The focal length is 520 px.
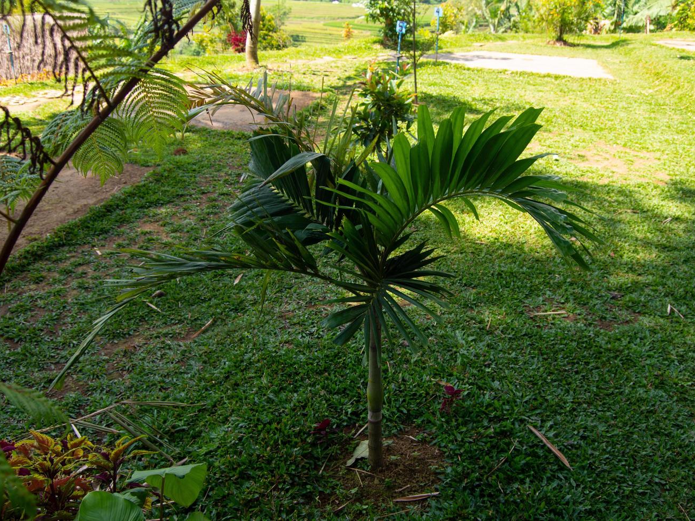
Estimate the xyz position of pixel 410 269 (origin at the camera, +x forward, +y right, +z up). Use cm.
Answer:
(174, 21, -3)

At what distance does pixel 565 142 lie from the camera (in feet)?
20.9

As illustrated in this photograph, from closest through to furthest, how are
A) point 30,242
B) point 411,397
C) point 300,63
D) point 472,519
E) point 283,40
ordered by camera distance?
point 472,519, point 411,397, point 30,242, point 300,63, point 283,40

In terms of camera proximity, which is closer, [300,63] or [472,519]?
[472,519]

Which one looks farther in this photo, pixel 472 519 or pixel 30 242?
pixel 30 242

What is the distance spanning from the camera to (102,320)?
4.87 feet

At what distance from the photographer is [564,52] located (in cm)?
1355

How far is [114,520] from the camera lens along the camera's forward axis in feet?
4.16

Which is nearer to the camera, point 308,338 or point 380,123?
point 308,338

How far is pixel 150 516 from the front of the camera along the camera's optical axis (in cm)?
181

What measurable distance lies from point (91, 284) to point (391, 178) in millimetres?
2752

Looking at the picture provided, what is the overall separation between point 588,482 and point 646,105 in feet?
26.4

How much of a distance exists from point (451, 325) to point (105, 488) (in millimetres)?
1960

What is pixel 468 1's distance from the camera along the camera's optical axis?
127 feet

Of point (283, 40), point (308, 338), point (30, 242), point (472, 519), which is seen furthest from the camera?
point (283, 40)

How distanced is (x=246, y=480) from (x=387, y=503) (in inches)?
22.3

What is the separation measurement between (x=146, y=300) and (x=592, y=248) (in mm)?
3248

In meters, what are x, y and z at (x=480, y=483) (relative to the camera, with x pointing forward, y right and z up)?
(2.08, 0.53, -0.89)

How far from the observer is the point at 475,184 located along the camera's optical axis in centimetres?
154

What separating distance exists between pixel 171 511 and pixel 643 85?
11.1 m

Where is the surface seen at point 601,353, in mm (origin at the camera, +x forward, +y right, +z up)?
(2858, 1392, -512)

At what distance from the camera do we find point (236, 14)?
51.0 inches

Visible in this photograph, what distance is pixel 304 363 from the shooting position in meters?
2.78
